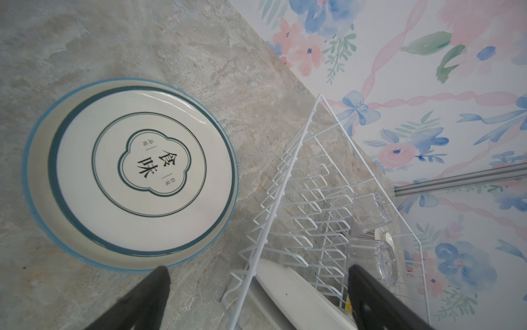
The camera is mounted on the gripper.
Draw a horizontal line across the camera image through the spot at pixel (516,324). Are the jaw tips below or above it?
above

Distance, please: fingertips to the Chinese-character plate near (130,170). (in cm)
~19.0 cm

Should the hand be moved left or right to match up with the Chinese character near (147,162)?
left

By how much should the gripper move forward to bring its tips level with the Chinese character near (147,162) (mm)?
~140 mm

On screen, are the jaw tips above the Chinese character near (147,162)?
no

